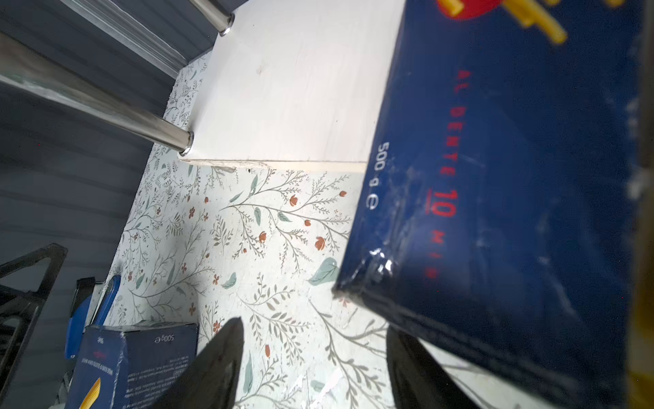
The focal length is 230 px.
Question: Would the gripper have to move left or right to meet the wide Barilla box seen at <133, 360>?
Answer: left

Question: Up or down in the image to point at the wide Barilla box seen at <133, 360>?
Answer: down

Question: What's the distance from my viewpoint to the wide Barilla box seen at <133, 360>?
Answer: about 219 mm

